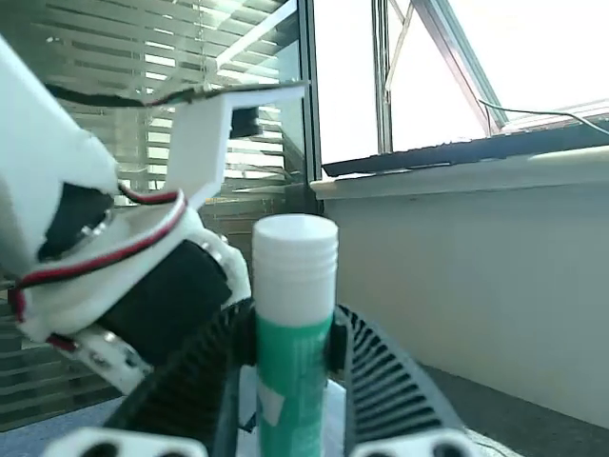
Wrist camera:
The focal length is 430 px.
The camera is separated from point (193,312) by 12.2 centimeters.
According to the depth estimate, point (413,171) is 51.6 centimeters from the camera.
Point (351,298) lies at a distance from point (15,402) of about 46.5 centimeters.
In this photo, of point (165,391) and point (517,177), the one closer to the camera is point (165,391).
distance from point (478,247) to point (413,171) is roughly 11.5 centimeters
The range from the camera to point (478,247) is 48.7 centimeters.
